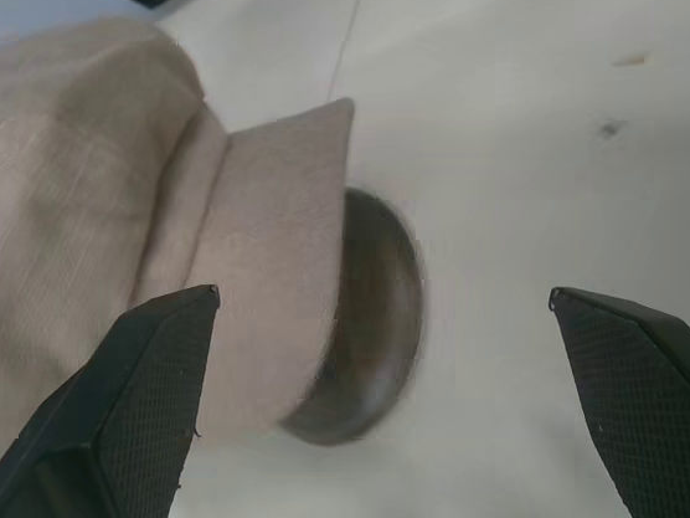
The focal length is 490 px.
How far does the camera sit from the spot at x=63, y=209? In cm, please.

13.1 cm

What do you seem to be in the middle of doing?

I seem to be moving my open gripper towards the things on the pale surface, perhaps to handle the cloth or the dark round object.

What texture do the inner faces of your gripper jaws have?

A fine grid of small bumps

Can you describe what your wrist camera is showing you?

A folded beige cloth lies on the left of a pale, off-white surface, with one flap partly covering a dark, shiny, rounded object. The two dark jaws of my gripper reach in from the lower left and the right. The surface has a thin line near the top and a couple of small marks at the upper right.

If you measured straight from the surface at x=439, y=369 to the surface at x=227, y=149 with a ruler, what would you get? In cm, please.

14.6 cm

